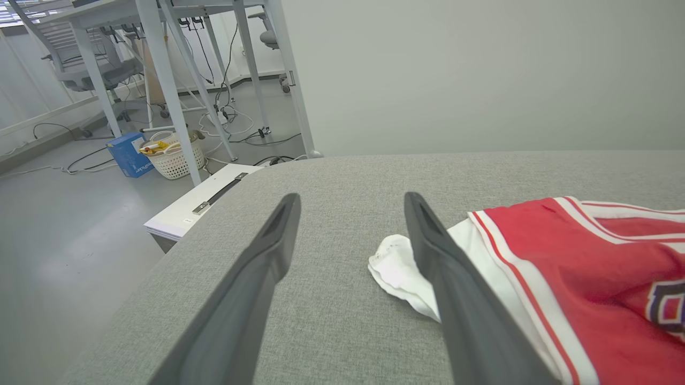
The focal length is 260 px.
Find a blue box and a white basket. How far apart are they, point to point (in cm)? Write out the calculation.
Blue box: at (134, 163), depth: about 131.3 cm
White basket: at (167, 161), depth: about 118.5 cm
Difference in the image plane: about 26.5 cm
Depth difference = 131.3 - 118.5 = 12.8 cm
Total distance = sqrt(difference in the image plane^2 + depth difference^2) = sqrt(26.5^2 + 12.8^2) = 29.4 cm
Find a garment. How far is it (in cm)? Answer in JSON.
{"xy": [588, 258], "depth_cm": 15.7}
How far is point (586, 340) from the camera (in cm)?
14.0
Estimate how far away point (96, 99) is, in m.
2.286
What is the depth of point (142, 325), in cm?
22.5
